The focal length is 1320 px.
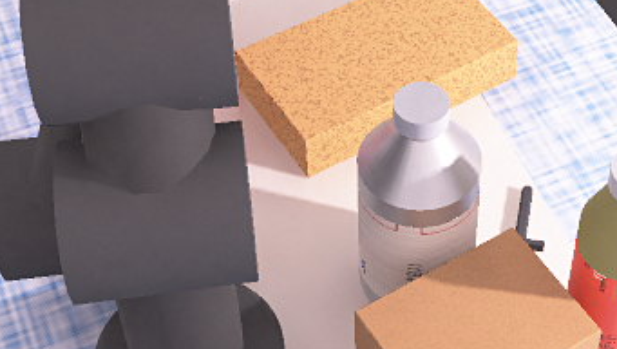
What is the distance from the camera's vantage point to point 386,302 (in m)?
0.716

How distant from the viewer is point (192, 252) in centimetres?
61.4

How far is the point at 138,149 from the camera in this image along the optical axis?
0.600 metres

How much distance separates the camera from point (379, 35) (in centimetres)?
88.8

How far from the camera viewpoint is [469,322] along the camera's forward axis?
705 millimetres

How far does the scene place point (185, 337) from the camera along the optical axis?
2.232 feet

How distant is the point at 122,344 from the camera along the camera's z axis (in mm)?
749

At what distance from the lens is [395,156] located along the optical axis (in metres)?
0.701

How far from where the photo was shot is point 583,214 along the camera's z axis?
0.693 m
